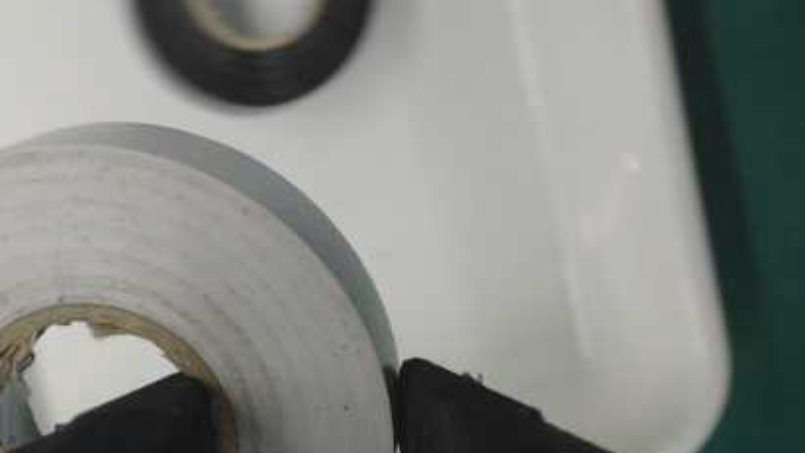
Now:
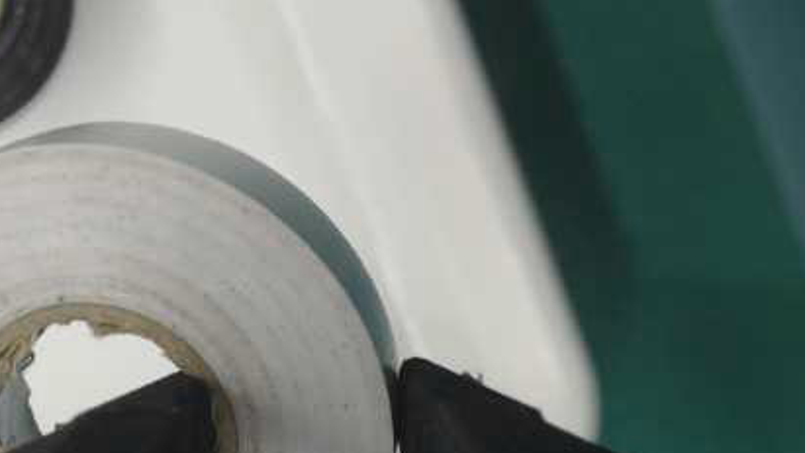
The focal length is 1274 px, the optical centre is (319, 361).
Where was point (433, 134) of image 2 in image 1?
[631, 156]
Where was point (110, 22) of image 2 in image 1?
[383, 35]
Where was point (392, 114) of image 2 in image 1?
[596, 138]
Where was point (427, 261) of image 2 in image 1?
[602, 260]
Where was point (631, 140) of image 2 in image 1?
[770, 191]
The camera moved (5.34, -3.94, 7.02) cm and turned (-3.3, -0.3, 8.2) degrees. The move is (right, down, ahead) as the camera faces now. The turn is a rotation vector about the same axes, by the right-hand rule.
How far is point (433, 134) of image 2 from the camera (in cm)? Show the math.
Same point in image 1: (631, 156)
Lens distortion: small
Corrected for the turn = (631, 156) rotated by (3.3, 0.3, -8.2) degrees = (604, 36)
Disparity in x = 604 - 433 = 171 px
Pixels from centre = 604 - 319 = 285 px
Depth = (focal length * move right - pixels from centre * move ahead) / disparity = (1274 * 5.34 - 285 * 7.02) / 171 = (6803.16 - 2000.7) / 171 = 4802.46 / 171 = 28.1 cm
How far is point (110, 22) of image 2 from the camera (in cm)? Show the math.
Same point in image 1: (383, 35)
Lens distortion: small
Corrected for the turn = (383, 35) rotated by (3.3, 0.3, -8.2) degrees = (338, -51)
Disparity in x = 338 - 110 = 228 px
Pixels from centre = 338 - 319 = 19 px
Depth = (focal length * move right - pixels from centre * move ahead) / disparity = (1274 * 5.34 - 19 * 7.02) / 228 = (6803.16 - 133.38) / 228 = 6669.78 / 228 = 29.3 cm
